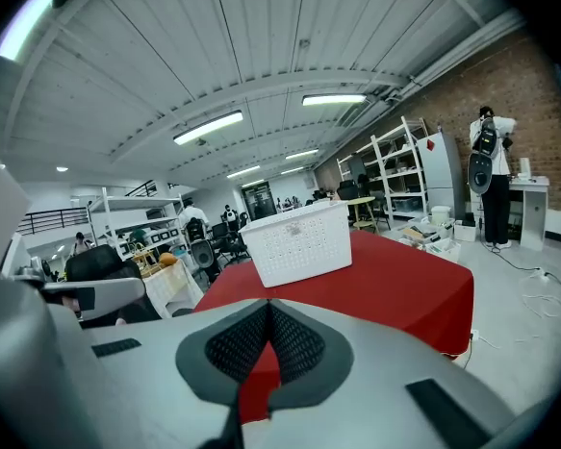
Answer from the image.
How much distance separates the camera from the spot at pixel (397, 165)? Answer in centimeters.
Relative to the camera, the spot at pixel (397, 165) sits at a depth of 281.8 cm.
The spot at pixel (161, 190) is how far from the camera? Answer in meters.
The spot at pixel (161, 190) lies at roughly 3.122 m from the camera.
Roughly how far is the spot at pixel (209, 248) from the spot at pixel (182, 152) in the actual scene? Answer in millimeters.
The distance from the spot at pixel (209, 248) to the spot at pixel (182, 152) is 2562 mm.
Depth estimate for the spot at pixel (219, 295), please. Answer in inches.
The spot at pixel (219, 295) sits 19.3 in from the camera.
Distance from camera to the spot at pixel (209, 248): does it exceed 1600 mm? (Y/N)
Y
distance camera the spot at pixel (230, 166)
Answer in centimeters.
Measured from the camera, the spot at pixel (230, 166) is 500.1 cm away.
